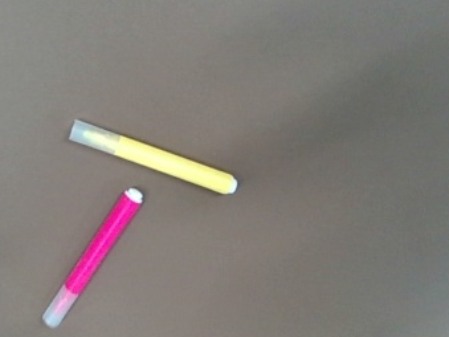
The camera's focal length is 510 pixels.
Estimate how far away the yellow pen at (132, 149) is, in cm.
39.3
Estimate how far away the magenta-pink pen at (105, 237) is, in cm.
43.5
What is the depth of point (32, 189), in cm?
39.5
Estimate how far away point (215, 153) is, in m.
0.401
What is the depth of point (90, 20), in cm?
35.8
